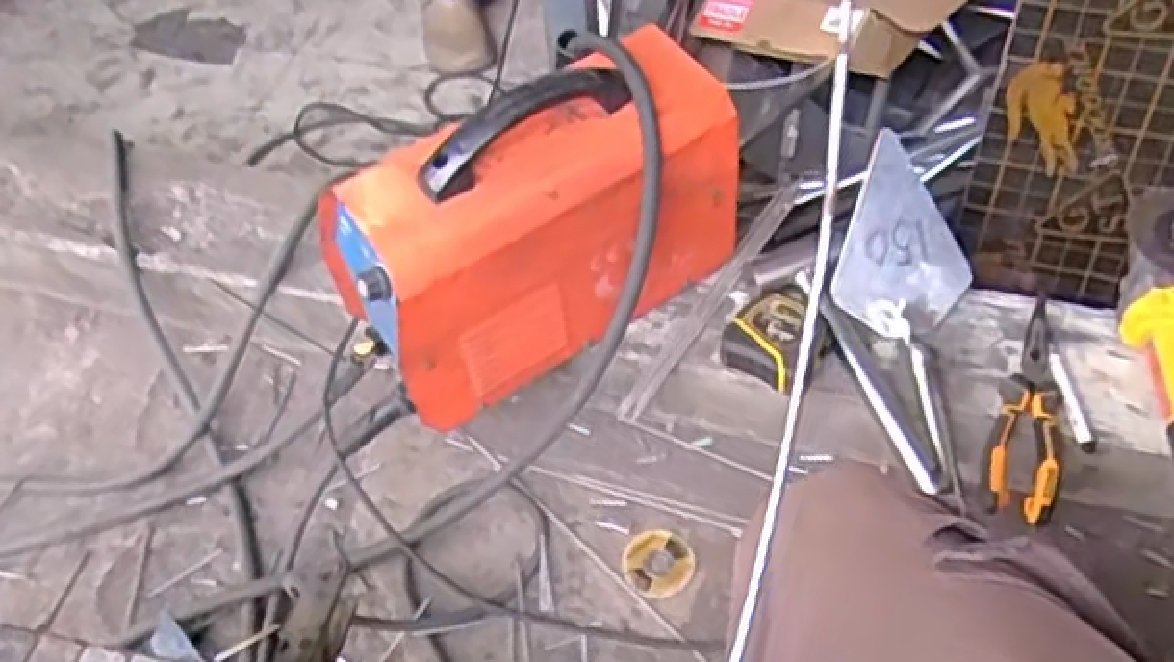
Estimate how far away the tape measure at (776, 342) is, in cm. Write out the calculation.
Edge pixels: (728, 367), (804, 293)
True size parallel to the image plane ~ 9.2 cm
Size in pixels = sqrt((804 - 728)**2 + (367 - 293)**2) = 106 px
Focal length ~ 1090 px
Depth = focal length * true size / size in pixels = 1090 * 9.2 / 106 = 94.6 cm
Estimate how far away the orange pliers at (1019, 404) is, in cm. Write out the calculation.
Edge pixels: (1039, 296), (1029, 525)
True size parallel to the image plane ~ 18.9 cm
Size in pixels = sqrt((1039 - 1029)**2 + (525 - 296)**2) = 229 px
Depth = focal length * true size / size in pixels = 1090 * 18.9 / 229 = 90.0 cm
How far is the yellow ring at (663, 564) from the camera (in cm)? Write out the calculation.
Edge pixels: (621, 564), (696, 564)
True size parallel to the image plane ~ 6.7 cm
Size in pixels = 696 - 621 = 75 px
Depth = focal length * true size / size in pixels = 1090 * 6.7 / 75 = 97.4 cm
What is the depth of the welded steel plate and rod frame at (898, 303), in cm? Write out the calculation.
Edge pixels: (884, 129), (941, 493)
True size parallel to the image plane ~ 31.9 cm
Size in pixels = sqrt((941 - 884)**2 + (493 - 129)**2) = 368 px
Depth = focal length * true size / size in pixels = 1090 * 31.9 / 368 = 94.5 cm
